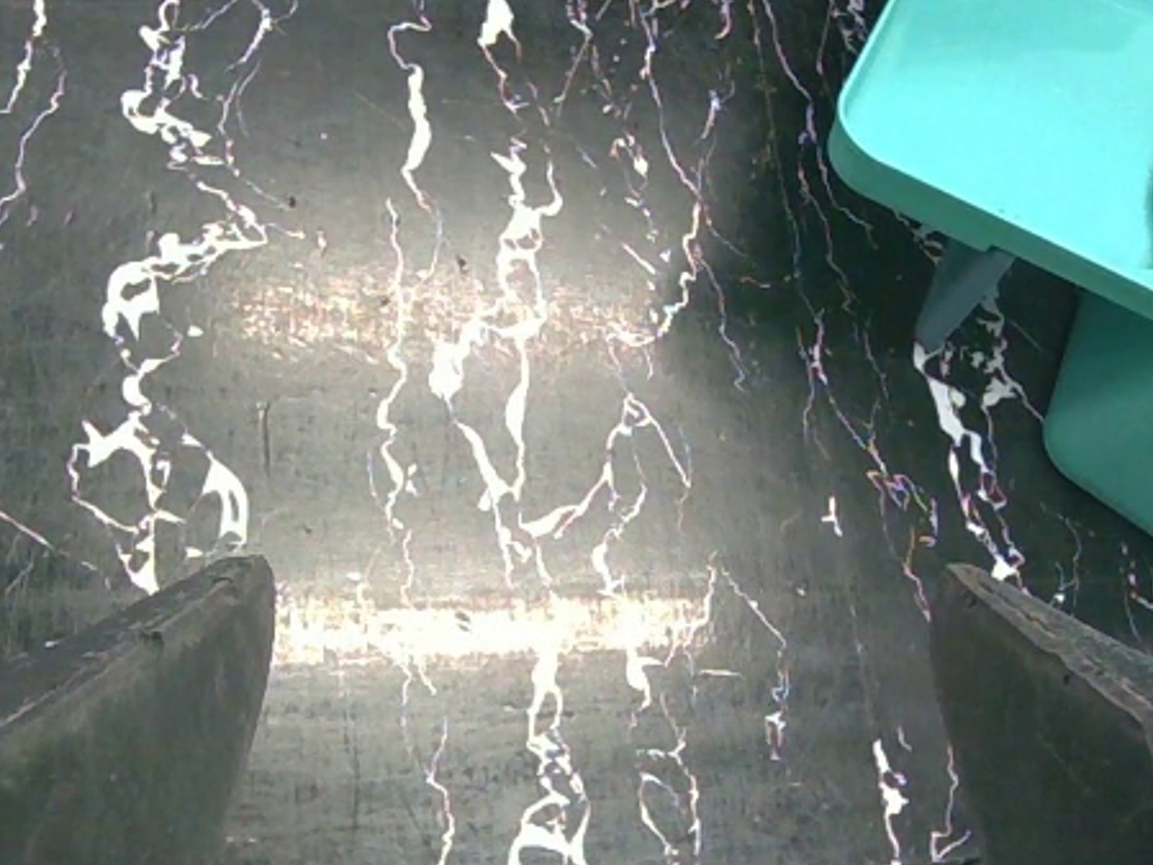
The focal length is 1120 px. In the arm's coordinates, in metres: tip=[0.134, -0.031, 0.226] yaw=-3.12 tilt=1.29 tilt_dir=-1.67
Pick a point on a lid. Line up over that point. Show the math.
Lid: pixel (1064, 75)
Spot straight below the gripper: (333, 767)
Error right in the picture ≈ 0.259 m
Error up in the picture ≈ 0.281 m
Picture right, in the arm's axes = (cos(yaw), sin(yaw)) = (cos(-3.12), sin(-3.12)) = (-1.000, -0.022)
Picture up, in the arm's axes = (-sin(yaw), cos(yaw)) = (0.022, -1.000)
Move = error right × picture right + error up × picture up = 0.259 × (-1.000, -0.022) + 0.281 × (0.022, -1.000) = (-0.253, -0.287) m
New position = tip + move = (0.134, -0.031) + (-0.253, -0.287) = (-0.119, -0.318) m
Distance to move = √((-0.253)² + (-0.287)²) = 0.383 m
Lined up to begin with (within 0.02 m)? 0.383 ≥ 0.02, so no
